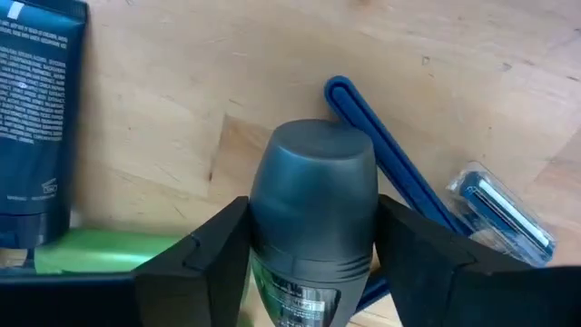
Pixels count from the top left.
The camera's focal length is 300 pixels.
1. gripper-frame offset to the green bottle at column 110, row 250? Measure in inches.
Move 3.6 inches left, 1.1 inches down and 0.6 inches forward.
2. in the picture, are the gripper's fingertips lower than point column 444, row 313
No.
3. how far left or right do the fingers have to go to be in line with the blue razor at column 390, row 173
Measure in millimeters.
Roughly 27 millimeters right.
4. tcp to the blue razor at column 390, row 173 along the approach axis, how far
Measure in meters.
About 0.005 meters along the axis.
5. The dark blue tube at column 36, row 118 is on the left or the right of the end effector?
Left for the dark blue tube at column 36, row 118.
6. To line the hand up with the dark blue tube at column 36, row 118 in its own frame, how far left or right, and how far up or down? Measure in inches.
You'd move 4.3 inches left and 1.3 inches up.
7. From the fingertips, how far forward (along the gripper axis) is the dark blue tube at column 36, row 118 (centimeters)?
1.6 centimeters ahead.
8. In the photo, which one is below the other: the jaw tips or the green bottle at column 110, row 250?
In the photo, the green bottle at column 110, row 250 is below the jaw tips.
